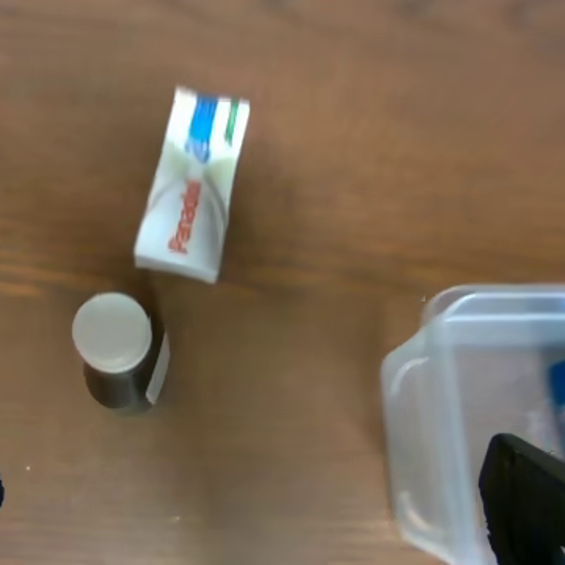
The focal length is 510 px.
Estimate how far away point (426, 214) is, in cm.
35.4
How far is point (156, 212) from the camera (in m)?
0.31
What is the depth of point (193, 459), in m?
0.29
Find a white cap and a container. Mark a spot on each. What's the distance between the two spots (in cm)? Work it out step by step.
White cap: pixel (110, 328), depth ≈ 19.9 cm
Container: pixel (495, 399), depth ≈ 31.3 cm
Difference across the image ≈ 21.7 cm
Depth difference = 31.3 - 19.9 = 11.4 cm
Straight-line distance = √(difference across the image² + depth difference²) = √(21.7² + 11.4²) = 24.5 cm
